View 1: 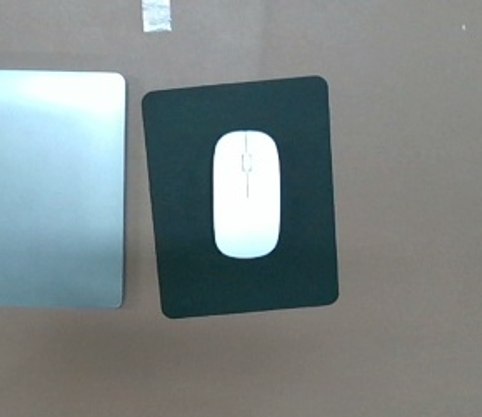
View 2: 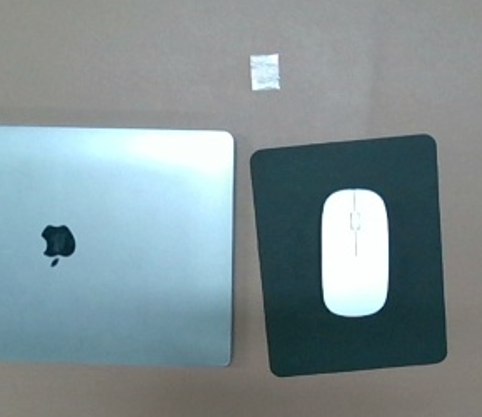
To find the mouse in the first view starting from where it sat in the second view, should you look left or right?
left
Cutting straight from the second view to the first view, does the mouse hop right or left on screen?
left
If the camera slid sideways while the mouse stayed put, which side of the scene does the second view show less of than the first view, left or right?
right
